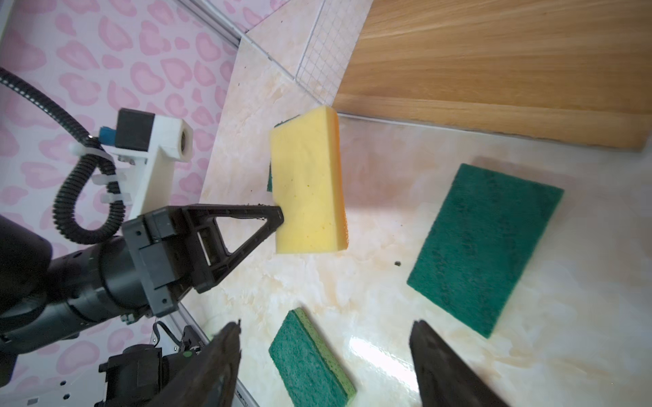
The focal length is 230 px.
<question>Judging by the camera image, is 'the gripper is not to the right of the green sponge located at <496, 211>' true or false?</question>
<answer>True.</answer>
<question>Which direction, left or right, would a camera pan that heads away from the green sponge located at <496, 211>?</question>
<answer>Left.</answer>
